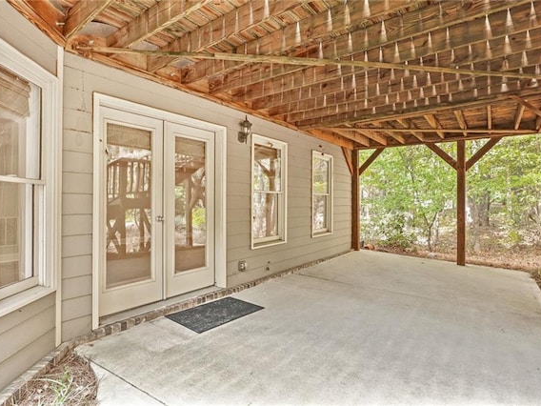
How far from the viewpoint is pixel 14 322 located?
75.5 inches

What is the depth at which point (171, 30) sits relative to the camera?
8.32ft

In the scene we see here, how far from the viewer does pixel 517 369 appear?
6.95 feet

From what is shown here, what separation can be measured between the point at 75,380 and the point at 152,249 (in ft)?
4.58

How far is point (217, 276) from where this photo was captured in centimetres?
393

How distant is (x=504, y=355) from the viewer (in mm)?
2323

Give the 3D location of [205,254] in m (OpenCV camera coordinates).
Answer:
(-0.87, 0.70, 3.84)

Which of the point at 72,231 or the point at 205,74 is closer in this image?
the point at 72,231

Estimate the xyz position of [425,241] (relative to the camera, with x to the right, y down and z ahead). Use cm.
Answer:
(467, 116, 848)

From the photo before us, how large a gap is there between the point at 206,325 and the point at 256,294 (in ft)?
3.73

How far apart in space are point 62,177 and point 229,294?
2360mm

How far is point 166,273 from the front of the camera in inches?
131

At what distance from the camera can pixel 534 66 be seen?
9.86ft

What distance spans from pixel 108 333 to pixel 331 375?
2.03 meters

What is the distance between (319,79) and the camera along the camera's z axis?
3187mm

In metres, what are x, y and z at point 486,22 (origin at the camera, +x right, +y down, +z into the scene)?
(1.70, -1.42, 2.21)

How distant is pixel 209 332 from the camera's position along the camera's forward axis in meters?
2.75

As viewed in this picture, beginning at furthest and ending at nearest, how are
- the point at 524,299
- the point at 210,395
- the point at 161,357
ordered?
the point at 524,299
the point at 161,357
the point at 210,395

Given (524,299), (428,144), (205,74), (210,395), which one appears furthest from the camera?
(428,144)

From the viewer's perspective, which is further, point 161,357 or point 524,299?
point 524,299

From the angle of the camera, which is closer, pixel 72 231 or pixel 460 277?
pixel 72 231

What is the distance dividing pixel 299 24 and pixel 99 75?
1887mm

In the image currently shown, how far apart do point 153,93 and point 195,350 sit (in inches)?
103
